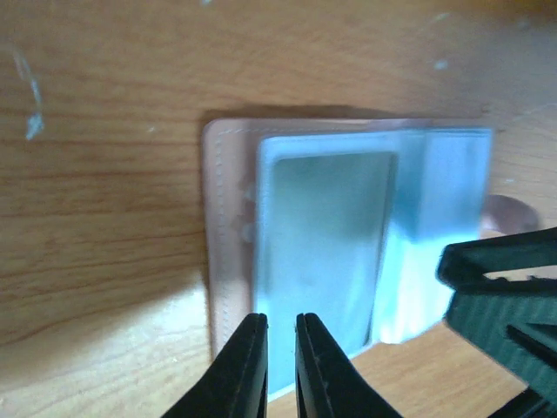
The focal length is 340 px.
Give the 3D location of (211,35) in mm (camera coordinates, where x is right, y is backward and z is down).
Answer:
(-17, -91, -47)

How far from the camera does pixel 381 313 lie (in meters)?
0.149

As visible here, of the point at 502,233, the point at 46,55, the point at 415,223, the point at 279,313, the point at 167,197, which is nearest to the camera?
the point at 46,55

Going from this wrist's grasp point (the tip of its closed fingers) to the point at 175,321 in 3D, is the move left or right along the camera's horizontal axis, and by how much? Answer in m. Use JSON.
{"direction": "left", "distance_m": 0.033}

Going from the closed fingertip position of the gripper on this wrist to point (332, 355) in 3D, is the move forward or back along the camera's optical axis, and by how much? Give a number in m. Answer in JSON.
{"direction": "back", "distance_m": 0.027}

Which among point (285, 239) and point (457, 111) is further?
point (457, 111)

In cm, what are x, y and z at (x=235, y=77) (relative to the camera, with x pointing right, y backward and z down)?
(-1.2, -9.7, -3.8)

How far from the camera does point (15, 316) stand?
8.2 cm

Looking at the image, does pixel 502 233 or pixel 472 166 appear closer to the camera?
pixel 472 166

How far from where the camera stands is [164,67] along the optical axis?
0.086 meters

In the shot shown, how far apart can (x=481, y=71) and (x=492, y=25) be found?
2.0 cm

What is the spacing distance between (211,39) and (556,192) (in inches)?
10.99

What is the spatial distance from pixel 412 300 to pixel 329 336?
98mm

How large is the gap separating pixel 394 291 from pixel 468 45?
4.53 inches

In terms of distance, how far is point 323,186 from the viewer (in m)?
0.116

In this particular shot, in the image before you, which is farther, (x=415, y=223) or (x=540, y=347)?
(x=415, y=223)

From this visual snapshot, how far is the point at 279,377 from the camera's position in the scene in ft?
0.412

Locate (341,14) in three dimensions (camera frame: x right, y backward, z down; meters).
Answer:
(0.022, -0.111, -0.064)

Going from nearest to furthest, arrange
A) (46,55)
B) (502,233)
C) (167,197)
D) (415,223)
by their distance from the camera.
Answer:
(46,55), (167,197), (415,223), (502,233)

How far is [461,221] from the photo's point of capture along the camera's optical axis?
0.169 metres

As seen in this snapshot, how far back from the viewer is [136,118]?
3.38 inches

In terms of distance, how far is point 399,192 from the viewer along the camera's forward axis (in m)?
0.138

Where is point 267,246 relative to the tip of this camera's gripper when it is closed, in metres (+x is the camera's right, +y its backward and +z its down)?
(-0.004, -0.017, -0.023)

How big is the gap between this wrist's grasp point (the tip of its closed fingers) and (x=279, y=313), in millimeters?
24

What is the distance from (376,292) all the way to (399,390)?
0.301ft

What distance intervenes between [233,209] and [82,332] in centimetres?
5.4

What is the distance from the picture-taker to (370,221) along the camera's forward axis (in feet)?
0.434
